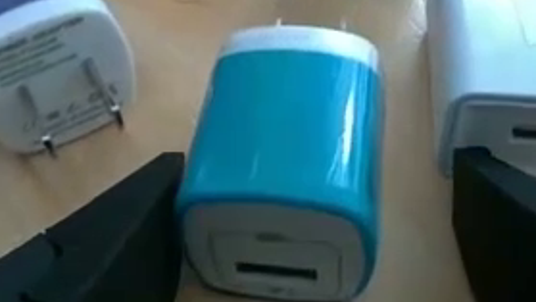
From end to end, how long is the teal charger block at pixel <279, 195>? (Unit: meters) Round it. About 0.04 m.
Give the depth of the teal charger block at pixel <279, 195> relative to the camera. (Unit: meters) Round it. Approximately 0.08 m.
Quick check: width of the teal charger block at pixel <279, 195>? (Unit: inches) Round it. Maybe 1 in.
